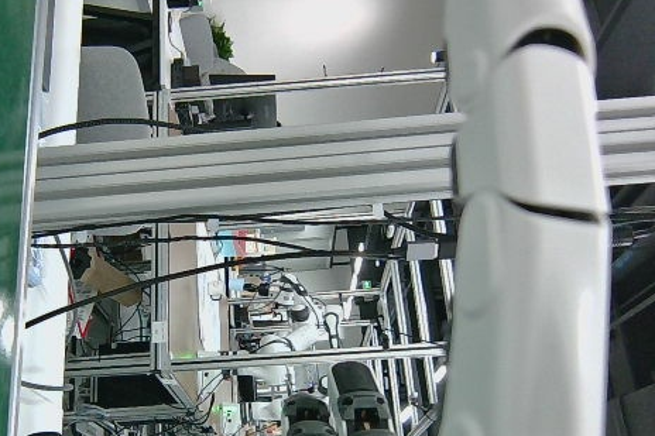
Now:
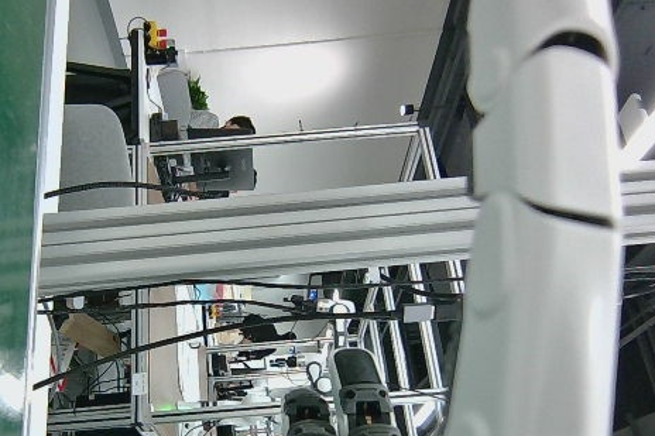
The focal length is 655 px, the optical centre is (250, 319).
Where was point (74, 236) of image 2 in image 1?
[80, 169]
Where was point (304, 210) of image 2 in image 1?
[312, 144]
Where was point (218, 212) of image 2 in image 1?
[225, 145]
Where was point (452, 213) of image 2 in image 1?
hidden
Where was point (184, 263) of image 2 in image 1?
[190, 197]
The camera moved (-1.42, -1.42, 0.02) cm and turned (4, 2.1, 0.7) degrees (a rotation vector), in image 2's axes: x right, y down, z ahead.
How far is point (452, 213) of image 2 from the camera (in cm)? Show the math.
Same point in image 1: hidden, so can't triangulate
Depth by eye ≈ 51.7 cm
